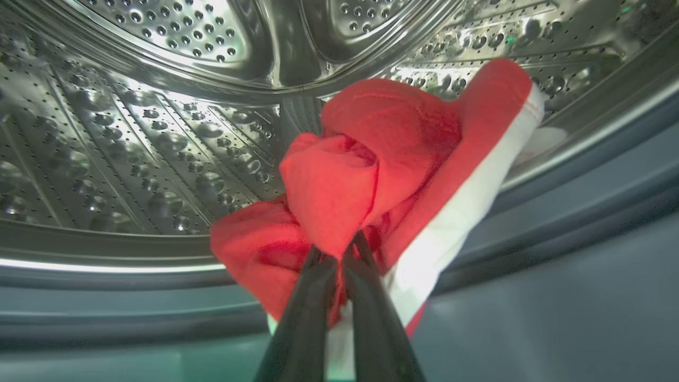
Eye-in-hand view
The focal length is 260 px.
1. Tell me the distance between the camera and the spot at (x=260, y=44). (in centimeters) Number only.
31
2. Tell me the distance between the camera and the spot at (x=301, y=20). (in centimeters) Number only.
29
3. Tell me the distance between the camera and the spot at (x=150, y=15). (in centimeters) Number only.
27
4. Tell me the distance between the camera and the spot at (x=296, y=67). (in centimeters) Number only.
33
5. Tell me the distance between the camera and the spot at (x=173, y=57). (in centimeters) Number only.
30
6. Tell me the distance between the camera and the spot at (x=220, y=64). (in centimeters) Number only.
32
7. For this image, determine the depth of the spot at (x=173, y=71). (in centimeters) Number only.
30
